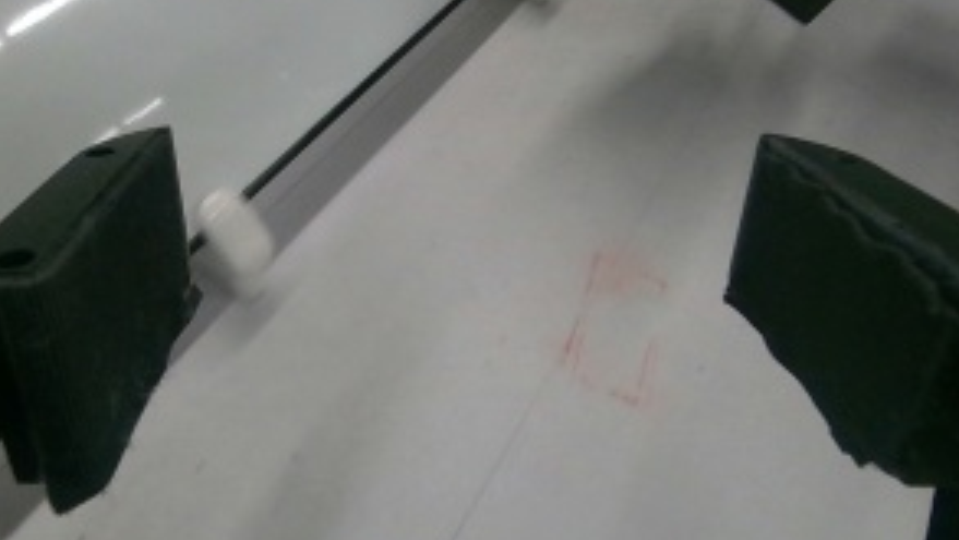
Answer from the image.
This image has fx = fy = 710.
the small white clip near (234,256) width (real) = 0.016 m.
